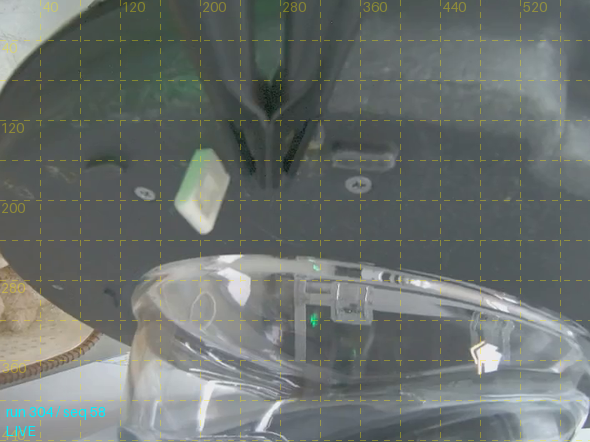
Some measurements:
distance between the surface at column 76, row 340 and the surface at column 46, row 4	20.2 inches
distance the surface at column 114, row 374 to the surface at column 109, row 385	1.9 inches
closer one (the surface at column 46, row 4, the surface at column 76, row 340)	the surface at column 76, row 340
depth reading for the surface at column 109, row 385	19.8 inches
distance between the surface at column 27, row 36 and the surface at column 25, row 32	0.2 inches
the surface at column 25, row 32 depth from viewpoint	20.7 inches
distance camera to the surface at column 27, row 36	20.9 inches
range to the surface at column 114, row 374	21.6 inches
